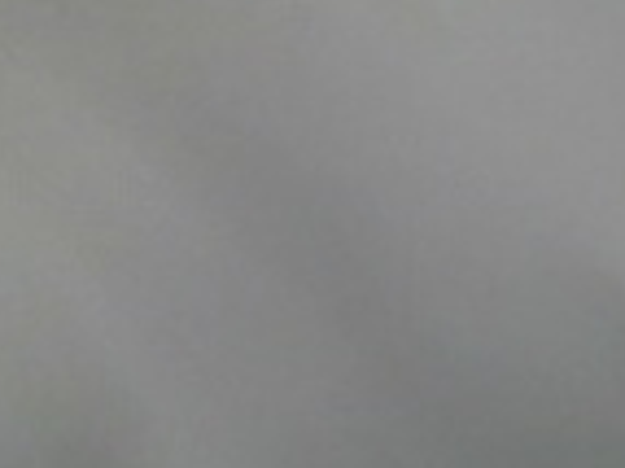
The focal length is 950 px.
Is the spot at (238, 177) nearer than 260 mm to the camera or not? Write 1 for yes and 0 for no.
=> 1
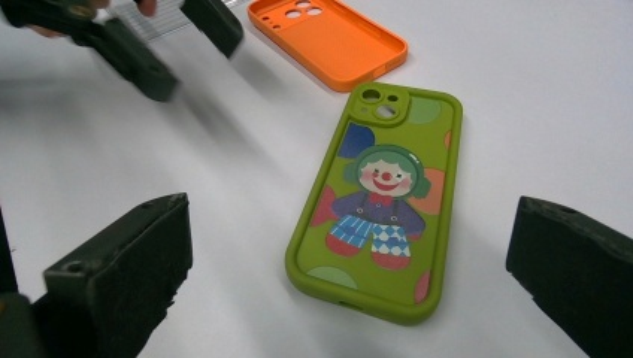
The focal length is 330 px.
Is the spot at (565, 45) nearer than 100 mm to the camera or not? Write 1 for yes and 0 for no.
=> 0
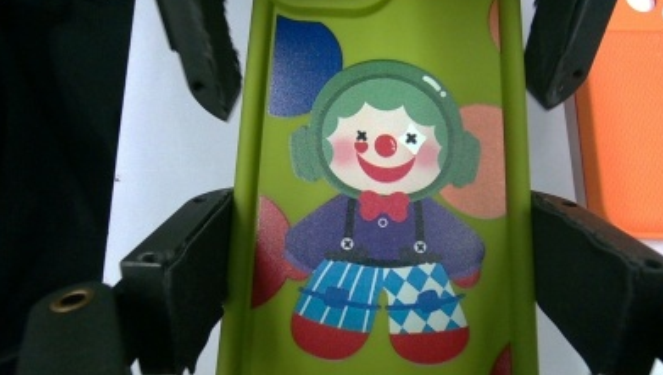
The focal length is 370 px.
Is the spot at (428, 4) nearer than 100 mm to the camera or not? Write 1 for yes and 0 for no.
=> 1
